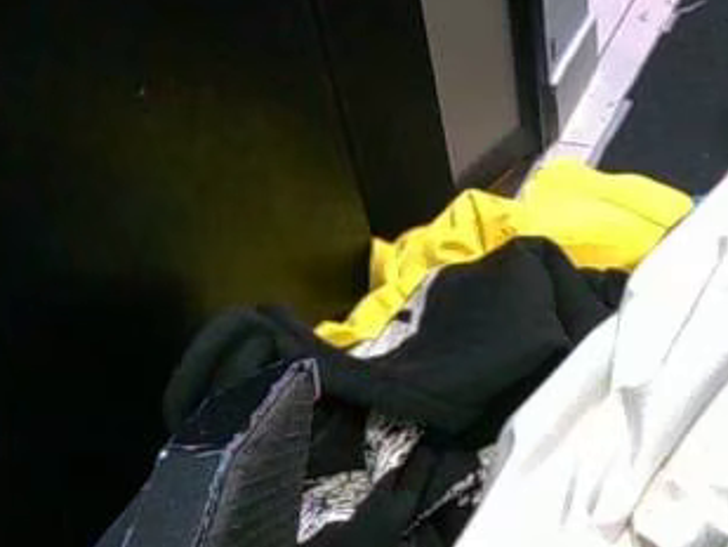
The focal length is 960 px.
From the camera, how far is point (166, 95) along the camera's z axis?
35.2 cm

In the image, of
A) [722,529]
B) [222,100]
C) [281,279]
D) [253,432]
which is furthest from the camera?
[281,279]

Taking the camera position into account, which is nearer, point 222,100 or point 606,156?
point 222,100

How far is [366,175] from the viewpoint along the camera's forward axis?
1.620ft

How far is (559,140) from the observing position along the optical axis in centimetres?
137.4

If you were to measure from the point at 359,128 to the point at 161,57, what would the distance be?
0.15 metres

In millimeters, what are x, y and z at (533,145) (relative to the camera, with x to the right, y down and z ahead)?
(237, -177, 1354)

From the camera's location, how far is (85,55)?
31.8cm

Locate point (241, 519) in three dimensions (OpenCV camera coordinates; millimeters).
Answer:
(-11, 22, 86)

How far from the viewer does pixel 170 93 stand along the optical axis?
352mm

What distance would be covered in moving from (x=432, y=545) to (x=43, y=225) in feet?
0.51

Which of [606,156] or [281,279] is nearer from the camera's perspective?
[281,279]

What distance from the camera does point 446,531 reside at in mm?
299

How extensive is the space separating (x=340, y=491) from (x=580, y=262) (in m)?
0.15

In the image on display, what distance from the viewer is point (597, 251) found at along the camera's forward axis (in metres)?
0.40

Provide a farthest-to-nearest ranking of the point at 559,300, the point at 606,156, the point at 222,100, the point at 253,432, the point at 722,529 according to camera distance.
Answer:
the point at 606,156 > the point at 222,100 > the point at 559,300 > the point at 722,529 > the point at 253,432

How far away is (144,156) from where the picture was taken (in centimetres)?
34.7

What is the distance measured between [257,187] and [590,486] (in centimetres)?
20.0

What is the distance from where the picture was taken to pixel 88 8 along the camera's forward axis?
316mm

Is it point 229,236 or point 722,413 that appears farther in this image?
point 229,236

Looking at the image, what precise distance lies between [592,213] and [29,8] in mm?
229

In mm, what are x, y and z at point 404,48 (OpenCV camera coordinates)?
(23, -117, 527)

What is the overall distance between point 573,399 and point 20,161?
6.95 inches
